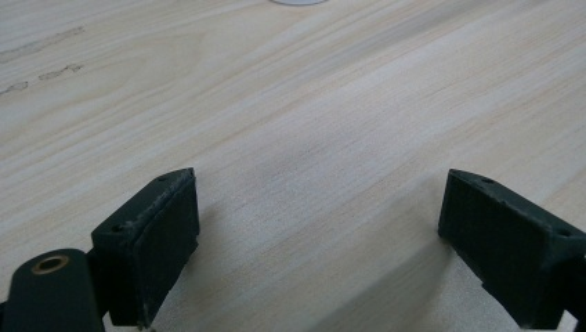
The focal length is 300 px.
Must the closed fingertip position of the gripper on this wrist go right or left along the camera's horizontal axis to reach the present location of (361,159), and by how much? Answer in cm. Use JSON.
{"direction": "right", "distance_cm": 1.9}

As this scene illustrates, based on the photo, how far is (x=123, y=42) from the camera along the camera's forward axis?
15.6 cm

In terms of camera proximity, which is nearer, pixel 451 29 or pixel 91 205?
pixel 91 205

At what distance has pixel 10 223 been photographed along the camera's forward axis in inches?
4.53

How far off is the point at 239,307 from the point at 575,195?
0.135 m

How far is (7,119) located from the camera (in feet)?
0.445

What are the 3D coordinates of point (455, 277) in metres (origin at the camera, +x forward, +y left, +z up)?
(0.105, -0.057, -0.039)

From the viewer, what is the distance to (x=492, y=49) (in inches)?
5.94

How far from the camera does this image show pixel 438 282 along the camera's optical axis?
104mm

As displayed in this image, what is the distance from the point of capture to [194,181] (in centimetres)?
9.1

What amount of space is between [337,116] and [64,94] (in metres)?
0.129

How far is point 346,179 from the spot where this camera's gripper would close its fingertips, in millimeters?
14

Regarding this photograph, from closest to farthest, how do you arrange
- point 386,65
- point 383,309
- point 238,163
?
point 383,309 < point 238,163 < point 386,65

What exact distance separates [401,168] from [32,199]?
5.88 inches

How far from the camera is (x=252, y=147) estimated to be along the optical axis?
128 millimetres

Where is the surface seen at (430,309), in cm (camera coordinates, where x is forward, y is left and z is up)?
(10.1, -4.6, -4.8)

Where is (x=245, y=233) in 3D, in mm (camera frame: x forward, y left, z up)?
(112, 18, -25)

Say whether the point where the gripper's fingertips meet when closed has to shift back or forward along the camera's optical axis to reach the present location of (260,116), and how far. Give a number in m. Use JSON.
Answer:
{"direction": "forward", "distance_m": 0.021}

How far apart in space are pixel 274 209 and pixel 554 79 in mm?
147

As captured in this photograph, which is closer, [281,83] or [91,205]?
[91,205]

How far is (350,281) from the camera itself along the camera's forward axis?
0.105 meters

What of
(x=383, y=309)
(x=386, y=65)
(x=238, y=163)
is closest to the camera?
(x=383, y=309)

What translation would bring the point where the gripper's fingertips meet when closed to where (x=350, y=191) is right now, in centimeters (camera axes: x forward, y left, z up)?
(0.5, -1.3, -0.3)

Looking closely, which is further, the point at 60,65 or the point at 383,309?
the point at 60,65

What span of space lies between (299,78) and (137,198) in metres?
0.095

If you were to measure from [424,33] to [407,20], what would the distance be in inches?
0.51

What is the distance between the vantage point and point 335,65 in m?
0.147
